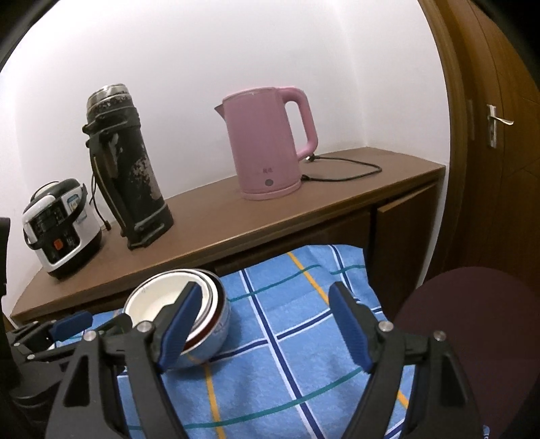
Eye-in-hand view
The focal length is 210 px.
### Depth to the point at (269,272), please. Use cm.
30.0 cm

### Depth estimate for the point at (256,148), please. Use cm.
38.3 cm

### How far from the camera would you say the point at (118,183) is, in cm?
29.7 cm

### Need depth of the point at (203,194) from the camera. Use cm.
56.4 cm

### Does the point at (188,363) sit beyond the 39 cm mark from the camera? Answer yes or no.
No

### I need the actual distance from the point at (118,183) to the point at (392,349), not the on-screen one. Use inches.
16.3 in

